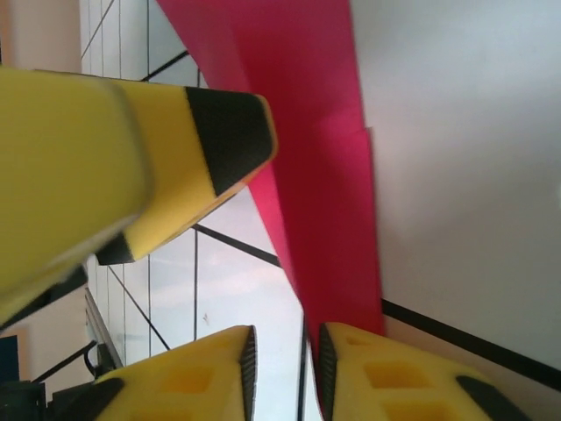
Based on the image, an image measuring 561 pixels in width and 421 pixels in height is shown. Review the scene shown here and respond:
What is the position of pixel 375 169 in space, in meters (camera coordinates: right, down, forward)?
(0.026, -0.012, 0.095)

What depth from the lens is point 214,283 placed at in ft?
0.606

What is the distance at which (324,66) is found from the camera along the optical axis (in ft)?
0.335

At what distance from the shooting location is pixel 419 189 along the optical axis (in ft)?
0.279

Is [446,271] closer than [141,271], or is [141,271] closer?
[446,271]

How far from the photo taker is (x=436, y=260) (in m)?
0.082

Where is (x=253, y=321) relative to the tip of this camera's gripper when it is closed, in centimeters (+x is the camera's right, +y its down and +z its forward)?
(-1.4, 1.3, 6.0)

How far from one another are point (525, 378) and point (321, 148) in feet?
0.243

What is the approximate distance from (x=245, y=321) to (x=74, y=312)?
65.9cm

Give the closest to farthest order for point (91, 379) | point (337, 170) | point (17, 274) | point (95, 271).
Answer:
1. point (17, 274)
2. point (337, 170)
3. point (95, 271)
4. point (91, 379)

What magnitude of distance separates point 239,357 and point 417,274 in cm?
4.7

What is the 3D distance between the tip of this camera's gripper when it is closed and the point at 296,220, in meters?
0.039

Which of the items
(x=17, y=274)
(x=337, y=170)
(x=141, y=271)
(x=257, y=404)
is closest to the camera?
(x=17, y=274)

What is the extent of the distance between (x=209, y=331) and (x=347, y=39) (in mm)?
161

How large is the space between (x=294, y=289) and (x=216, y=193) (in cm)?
5.5

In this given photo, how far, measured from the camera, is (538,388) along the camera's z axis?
0.066 metres

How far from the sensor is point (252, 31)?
120mm

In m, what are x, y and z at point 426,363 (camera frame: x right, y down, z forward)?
(0.029, 0.029, 0.068)

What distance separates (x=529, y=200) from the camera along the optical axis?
2.60 inches

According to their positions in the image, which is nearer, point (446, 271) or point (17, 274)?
point (17, 274)

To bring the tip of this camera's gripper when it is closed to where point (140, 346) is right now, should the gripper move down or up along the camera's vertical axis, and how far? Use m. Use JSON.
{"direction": "down", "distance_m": 0.090}

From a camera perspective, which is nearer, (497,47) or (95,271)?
(497,47)

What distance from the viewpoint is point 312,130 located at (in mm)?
107

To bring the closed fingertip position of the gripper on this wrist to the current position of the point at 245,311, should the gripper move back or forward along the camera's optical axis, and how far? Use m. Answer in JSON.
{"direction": "forward", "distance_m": 0.065}

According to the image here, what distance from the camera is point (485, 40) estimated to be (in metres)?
0.071

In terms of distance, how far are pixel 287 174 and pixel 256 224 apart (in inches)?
1.49

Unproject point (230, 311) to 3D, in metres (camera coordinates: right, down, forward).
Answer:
(-0.024, 0.048, 0.170)
